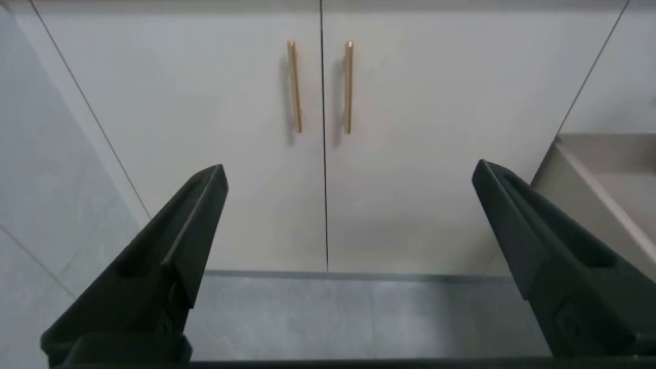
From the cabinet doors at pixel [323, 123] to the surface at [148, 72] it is 10 in.
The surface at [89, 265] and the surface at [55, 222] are 4 in apart.
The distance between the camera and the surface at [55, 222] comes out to 20 in.
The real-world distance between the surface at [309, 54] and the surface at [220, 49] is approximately 5 in.
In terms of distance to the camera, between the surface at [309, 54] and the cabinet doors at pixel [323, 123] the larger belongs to the cabinet doors at pixel [323, 123].
